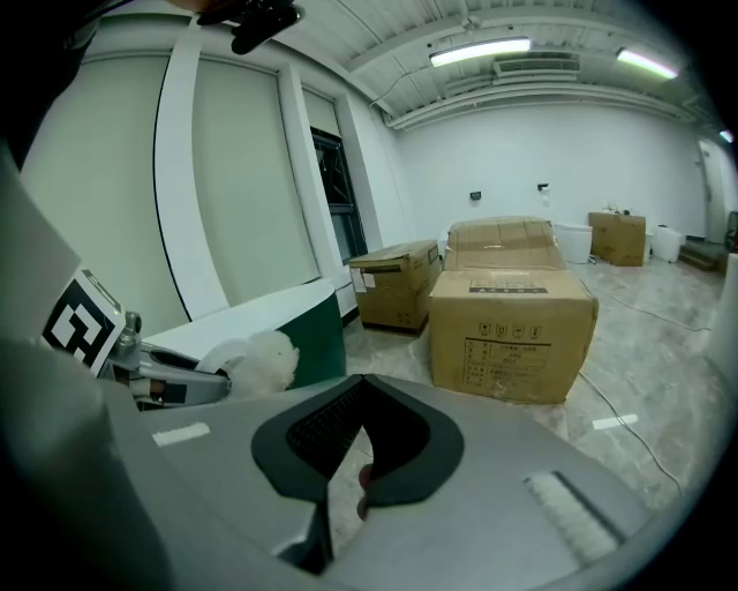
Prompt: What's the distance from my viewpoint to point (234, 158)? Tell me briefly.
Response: 81 cm.

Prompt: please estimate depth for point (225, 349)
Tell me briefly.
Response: Depth: 16 cm.

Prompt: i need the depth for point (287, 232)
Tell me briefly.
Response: Close to 119 cm.

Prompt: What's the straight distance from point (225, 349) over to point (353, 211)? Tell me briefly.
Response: It comes to 205 cm.

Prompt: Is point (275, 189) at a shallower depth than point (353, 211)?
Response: yes

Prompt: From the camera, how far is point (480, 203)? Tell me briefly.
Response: That's 220 cm.

